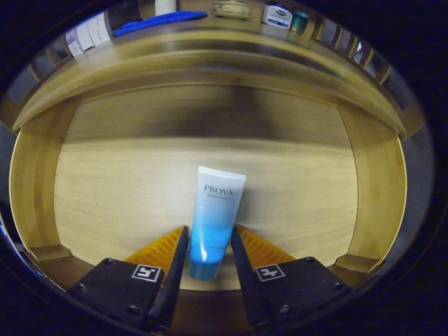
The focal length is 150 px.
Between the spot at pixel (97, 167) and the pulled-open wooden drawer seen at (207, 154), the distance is 145 mm.
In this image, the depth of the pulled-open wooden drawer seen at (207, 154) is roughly 162 mm.
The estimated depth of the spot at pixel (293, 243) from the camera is 148 mm.
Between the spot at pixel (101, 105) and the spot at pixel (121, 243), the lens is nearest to the spot at pixel (121, 243).
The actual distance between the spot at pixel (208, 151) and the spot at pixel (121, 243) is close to 168 mm.
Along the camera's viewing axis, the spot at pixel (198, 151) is 162 mm out.
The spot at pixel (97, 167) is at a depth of 141 mm.
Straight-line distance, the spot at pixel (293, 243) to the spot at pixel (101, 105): 365 mm.
